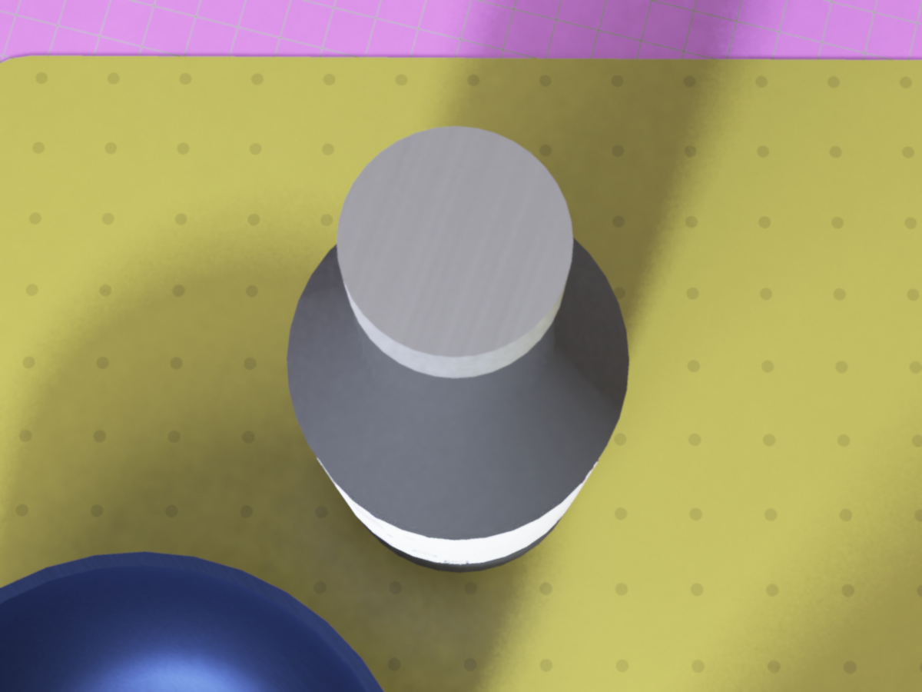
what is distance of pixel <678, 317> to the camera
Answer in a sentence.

The z-distance from the camera to pixel <678, 317> is 18.7 in.

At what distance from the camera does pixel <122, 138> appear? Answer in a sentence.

The camera is separated from pixel <122, 138> by 19.0 in.

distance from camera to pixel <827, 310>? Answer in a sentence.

The photo places pixel <827, 310> at a depth of 18.7 in.

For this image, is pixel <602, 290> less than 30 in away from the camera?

yes

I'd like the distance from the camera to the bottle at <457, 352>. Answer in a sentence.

The camera's distance to the bottle at <457, 352> comes out to 9.4 in.

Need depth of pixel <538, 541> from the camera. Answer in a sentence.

The camera's distance to pixel <538, 541> comes out to 17.7 in.

